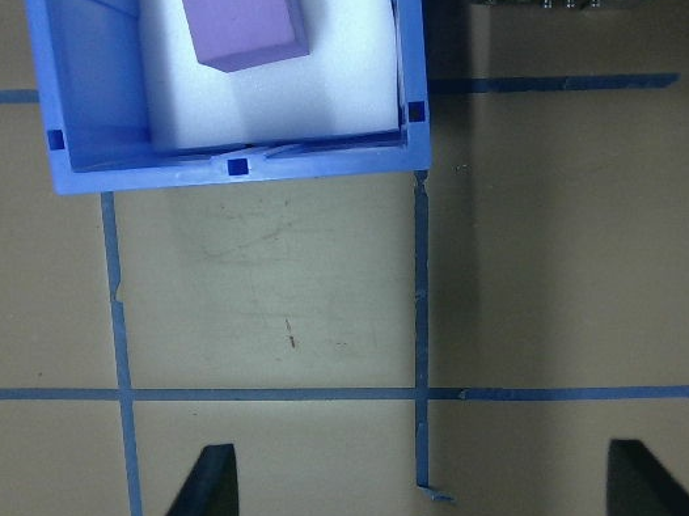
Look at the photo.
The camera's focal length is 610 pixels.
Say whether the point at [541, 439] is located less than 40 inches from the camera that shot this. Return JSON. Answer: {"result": true}
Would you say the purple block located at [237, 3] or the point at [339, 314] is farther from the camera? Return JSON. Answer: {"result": "point at [339, 314]"}
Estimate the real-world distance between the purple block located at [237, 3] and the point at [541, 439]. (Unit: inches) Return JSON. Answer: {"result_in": 15.3}
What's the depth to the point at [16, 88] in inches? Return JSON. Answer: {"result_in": 18.1}
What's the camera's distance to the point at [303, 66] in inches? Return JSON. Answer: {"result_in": 15.8}
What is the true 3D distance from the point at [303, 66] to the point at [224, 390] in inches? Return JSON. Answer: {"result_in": 10.4}
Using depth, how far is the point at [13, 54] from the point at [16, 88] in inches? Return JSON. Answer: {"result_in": 1.0}
